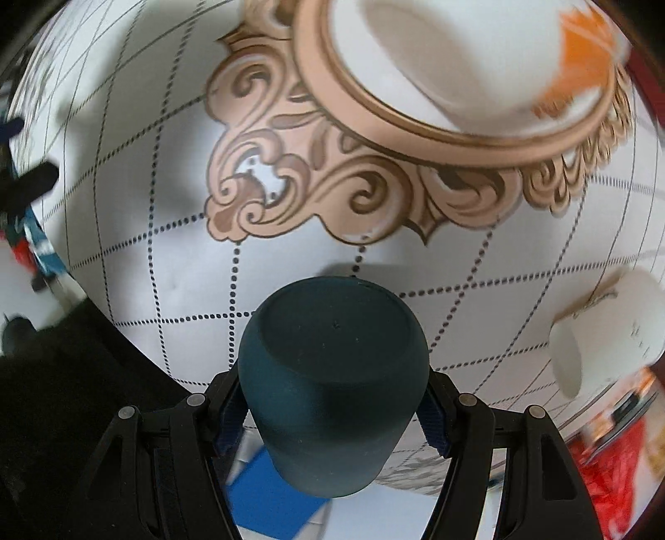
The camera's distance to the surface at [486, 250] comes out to 109 millimetres.
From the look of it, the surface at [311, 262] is 123 millimetres from the camera.
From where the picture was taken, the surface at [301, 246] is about 120 millimetres away.
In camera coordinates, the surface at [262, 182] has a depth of 106 millimetres.
